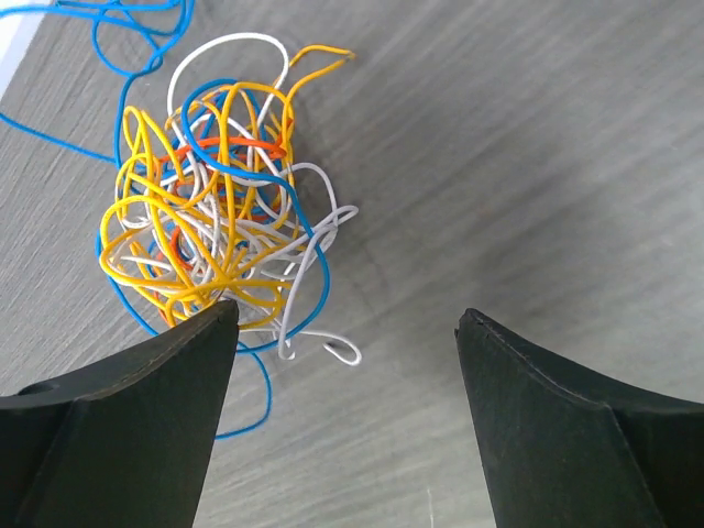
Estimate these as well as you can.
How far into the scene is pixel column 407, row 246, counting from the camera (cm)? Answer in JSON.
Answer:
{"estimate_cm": 16.6}
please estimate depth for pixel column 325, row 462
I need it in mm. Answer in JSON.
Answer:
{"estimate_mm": 205}
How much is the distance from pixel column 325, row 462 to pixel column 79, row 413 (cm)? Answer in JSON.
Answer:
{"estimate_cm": 16.0}
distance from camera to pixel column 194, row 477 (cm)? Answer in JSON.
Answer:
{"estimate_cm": 11.2}
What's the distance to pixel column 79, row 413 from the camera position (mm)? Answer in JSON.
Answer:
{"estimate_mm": 65}
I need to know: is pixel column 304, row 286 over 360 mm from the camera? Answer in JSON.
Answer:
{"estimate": false}
